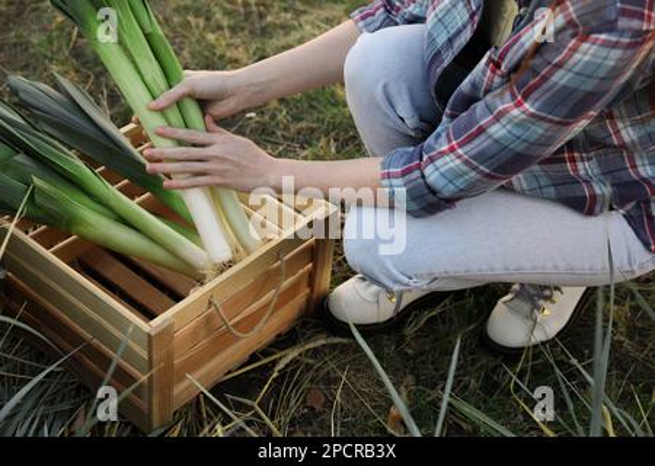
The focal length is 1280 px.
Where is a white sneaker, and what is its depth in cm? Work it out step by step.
Pixel: (370, 303)
Endpoints: (328, 303), (433, 294)
Span in pixels = √((433 - 328)² + (303 - 294)²) = 105 px
True span ≈ 15.7 cm
Distance = focal length · true span / span in pixels = 1280 · 15.7 / 105 = 191.4 cm
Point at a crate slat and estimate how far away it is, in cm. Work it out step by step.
Pixel: (229, 281)
Endpoints: (153, 324), (300, 239)
Span in pixels = √((300 - 153)² + (324 - 239)²) = 170 px
True span ≈ 22.4 cm
Distance = focal length · true span / span in pixels = 1280 · 22.4 / 170 = 168.7 cm
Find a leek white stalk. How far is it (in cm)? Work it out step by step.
Pixel: (104, 229)
Endpoints: (35, 194), (200, 277)
Span in pixels = √((200 - 35)² + (277 - 194)²) = 185 px
True span ≈ 25.0 cm
Distance = focal length · true span / span in pixels = 1280 · 25.0 / 185 = 173.0 cm
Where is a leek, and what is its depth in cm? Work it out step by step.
Pixel: (90, 134)
Endpoints: (12, 76), (191, 219)
Span in pixels = √((191 - 12)² + (219 - 76)²) = 229 px
True span ≈ 31.8 cm
Distance = focal length · true span / span in pixels = 1280 · 31.8 / 229 = 177.7 cm
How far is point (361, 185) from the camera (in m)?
1.680
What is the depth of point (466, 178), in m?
1.594
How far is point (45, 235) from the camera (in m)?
1.809
